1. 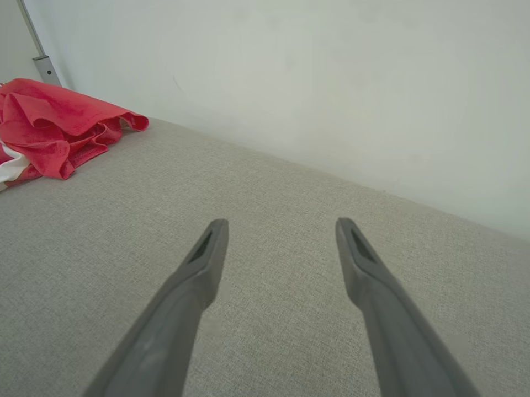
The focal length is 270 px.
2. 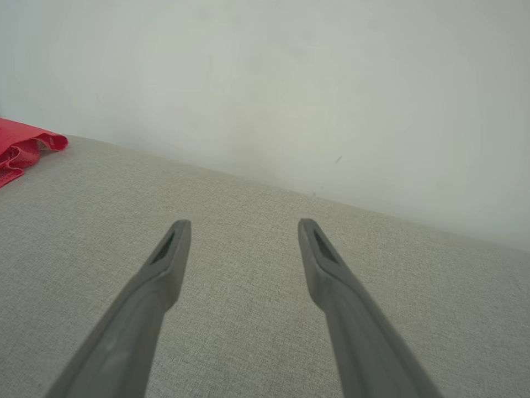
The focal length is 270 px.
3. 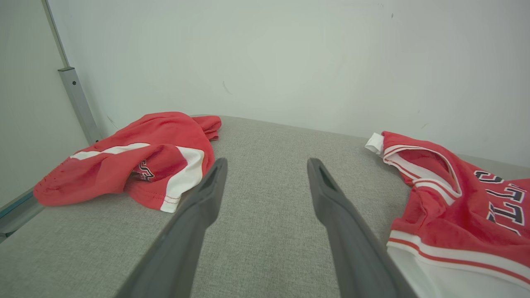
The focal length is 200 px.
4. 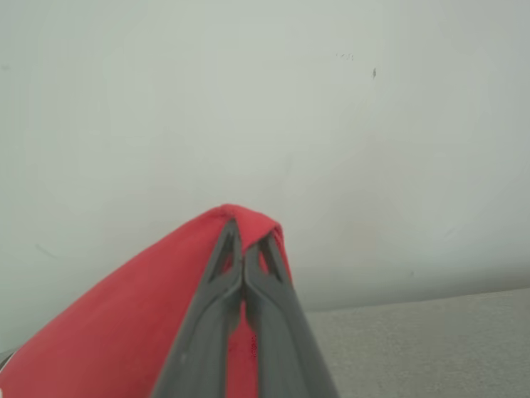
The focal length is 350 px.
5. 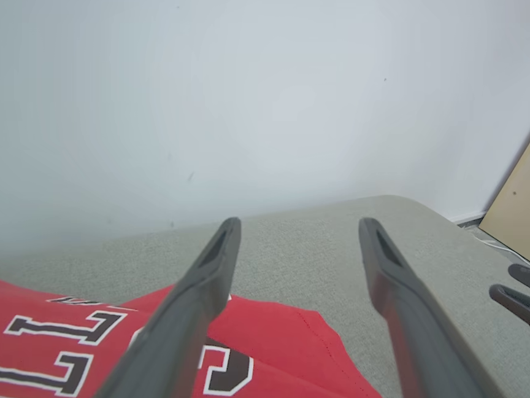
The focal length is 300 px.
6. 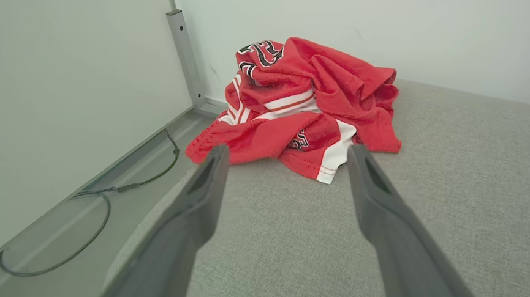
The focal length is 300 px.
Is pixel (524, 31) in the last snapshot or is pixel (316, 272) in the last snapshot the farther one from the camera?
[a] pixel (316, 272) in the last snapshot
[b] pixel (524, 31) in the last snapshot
b

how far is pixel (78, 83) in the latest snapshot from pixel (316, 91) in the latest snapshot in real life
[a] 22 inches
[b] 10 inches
a

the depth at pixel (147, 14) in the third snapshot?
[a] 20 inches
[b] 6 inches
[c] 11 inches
a

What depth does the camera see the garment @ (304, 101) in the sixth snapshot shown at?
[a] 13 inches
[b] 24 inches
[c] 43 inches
a

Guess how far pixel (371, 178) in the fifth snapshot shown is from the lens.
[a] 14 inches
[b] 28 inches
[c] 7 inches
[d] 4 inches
b

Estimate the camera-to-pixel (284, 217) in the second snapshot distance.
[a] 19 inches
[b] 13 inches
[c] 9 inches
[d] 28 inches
b

